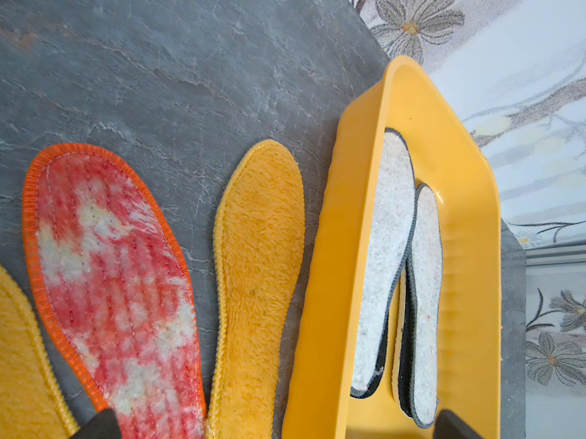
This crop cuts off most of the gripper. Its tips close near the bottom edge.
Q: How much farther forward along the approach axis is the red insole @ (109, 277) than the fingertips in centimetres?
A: Around 7.7 centimeters forward.
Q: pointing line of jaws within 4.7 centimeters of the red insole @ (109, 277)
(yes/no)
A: no
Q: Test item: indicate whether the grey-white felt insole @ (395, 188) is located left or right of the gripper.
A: Easy: right.
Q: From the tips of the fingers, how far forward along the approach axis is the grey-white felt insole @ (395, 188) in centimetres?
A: Approx. 23.9 centimeters.
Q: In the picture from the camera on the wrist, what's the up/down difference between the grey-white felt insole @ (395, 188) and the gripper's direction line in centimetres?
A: Around 0.5 centimeters up, I think.
